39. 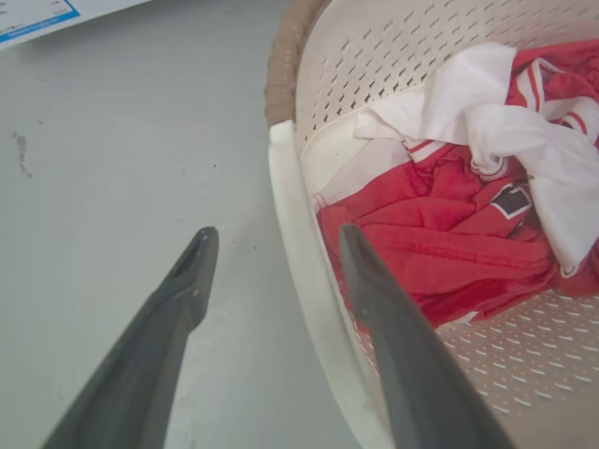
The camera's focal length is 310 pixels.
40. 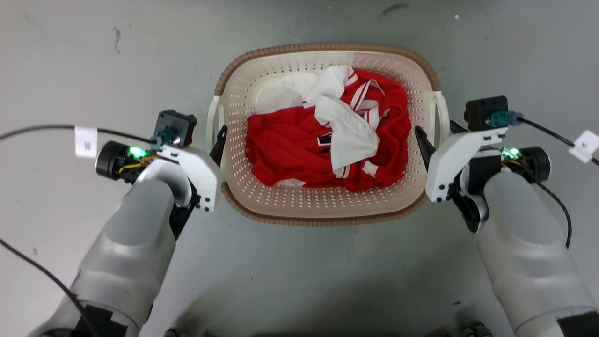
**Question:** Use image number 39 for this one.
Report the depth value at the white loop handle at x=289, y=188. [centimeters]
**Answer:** ~11.7 centimeters

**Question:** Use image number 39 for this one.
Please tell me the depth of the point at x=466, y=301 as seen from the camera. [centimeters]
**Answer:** ~22.7 centimeters

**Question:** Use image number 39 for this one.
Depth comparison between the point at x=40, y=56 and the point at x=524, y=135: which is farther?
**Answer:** The point at x=40, y=56

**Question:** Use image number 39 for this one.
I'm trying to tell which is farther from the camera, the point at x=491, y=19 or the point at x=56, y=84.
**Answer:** The point at x=56, y=84

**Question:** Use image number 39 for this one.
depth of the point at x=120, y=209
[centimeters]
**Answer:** ~26.6 centimeters

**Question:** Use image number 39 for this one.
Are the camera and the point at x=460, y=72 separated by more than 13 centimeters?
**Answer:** Yes

